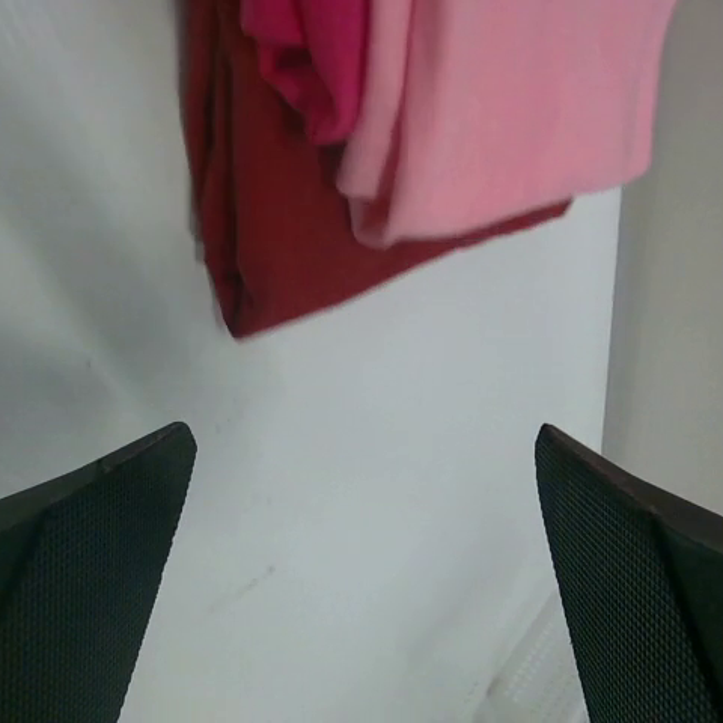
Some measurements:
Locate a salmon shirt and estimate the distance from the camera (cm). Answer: (x=505, y=107), 20.1 centimetres
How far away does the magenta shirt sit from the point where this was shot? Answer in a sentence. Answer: The estimated depth of the magenta shirt from the camera is 16.5 centimetres.
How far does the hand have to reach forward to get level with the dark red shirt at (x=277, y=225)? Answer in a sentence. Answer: In the pointing direction, the distance still to close between the jaws and the dark red shirt at (x=277, y=225) is 8.1 centimetres.
